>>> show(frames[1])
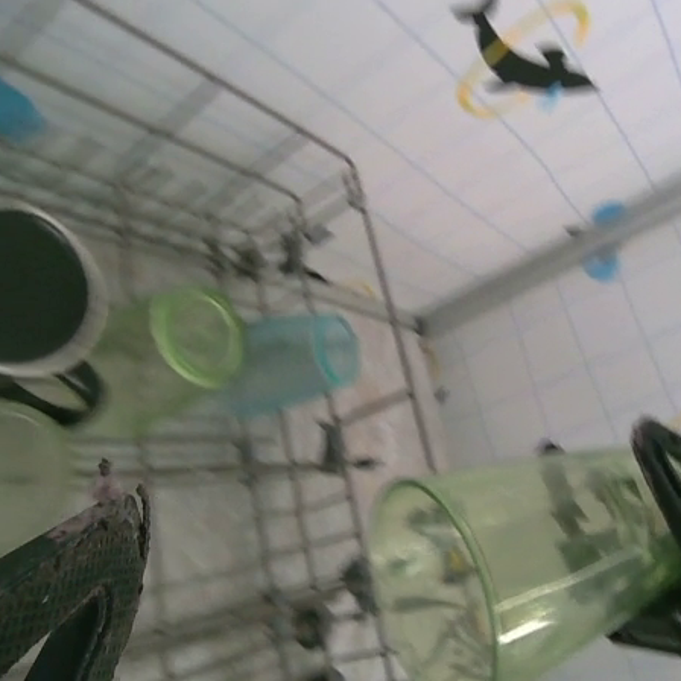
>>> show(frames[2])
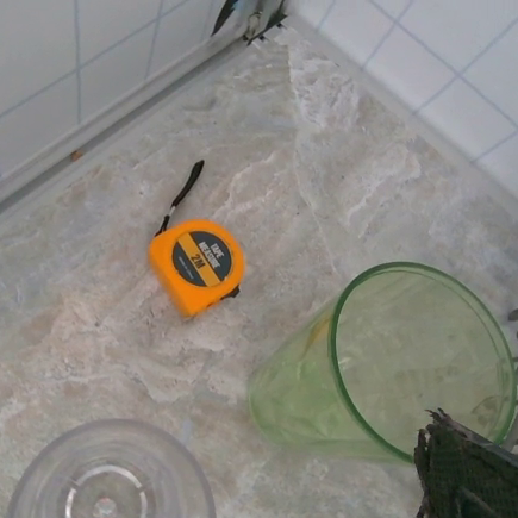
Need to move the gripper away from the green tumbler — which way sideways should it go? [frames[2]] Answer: Left.
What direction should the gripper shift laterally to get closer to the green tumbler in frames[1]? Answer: Right.
